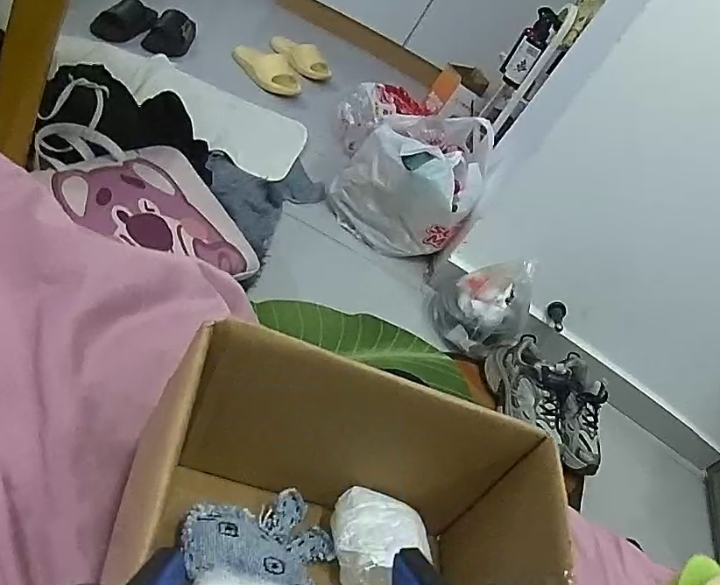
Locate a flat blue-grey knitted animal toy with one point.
(253, 537)
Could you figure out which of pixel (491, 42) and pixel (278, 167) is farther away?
Pixel (491, 42)
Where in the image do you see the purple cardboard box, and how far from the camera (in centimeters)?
Not visible
